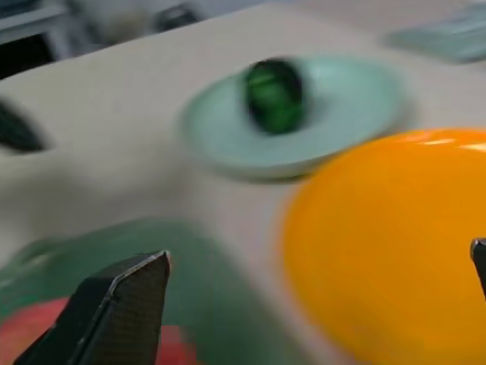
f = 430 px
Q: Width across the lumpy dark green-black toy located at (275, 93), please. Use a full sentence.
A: The breadth of the lumpy dark green-black toy located at (275, 93) is about 4.9 cm.
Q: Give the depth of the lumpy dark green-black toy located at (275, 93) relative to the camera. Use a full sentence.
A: Relative to the camera, the lumpy dark green-black toy located at (275, 93) sits at a depth of 35.2 cm.
